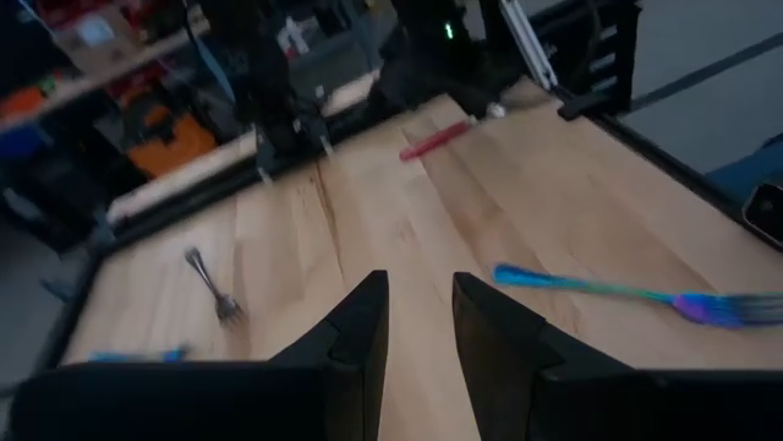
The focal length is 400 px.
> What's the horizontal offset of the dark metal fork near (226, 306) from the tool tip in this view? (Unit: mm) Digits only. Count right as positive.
-206
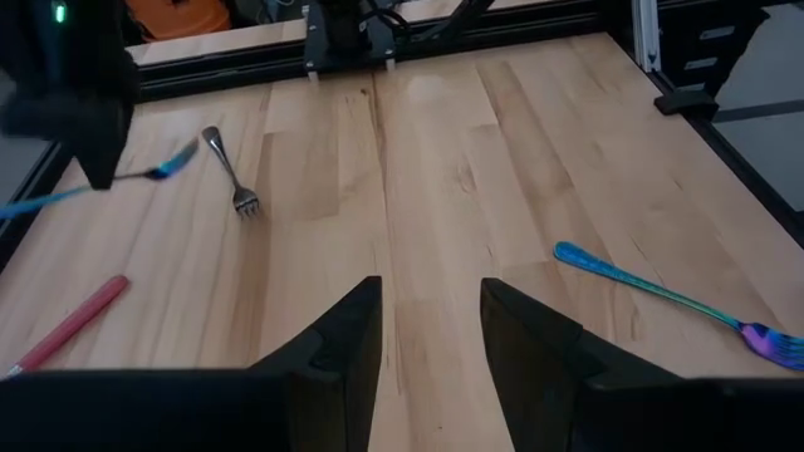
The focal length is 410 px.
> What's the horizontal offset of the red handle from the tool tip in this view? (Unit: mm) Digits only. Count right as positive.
-288
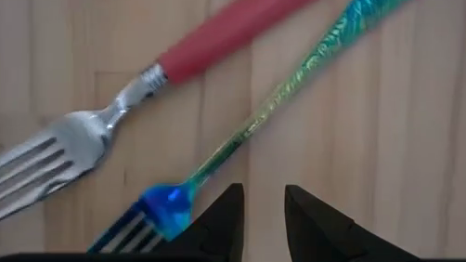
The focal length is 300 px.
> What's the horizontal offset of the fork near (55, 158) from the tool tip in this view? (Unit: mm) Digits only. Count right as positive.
-88
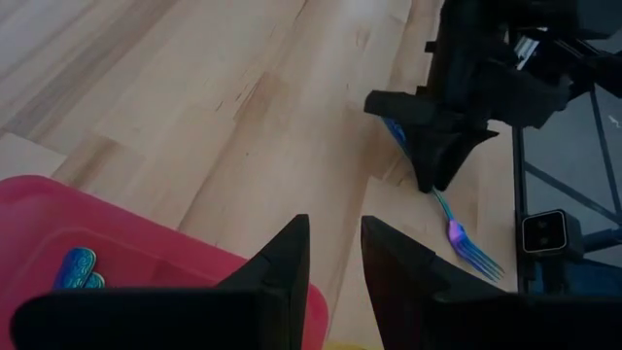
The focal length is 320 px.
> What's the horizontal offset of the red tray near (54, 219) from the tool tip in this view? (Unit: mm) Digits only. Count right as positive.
-185
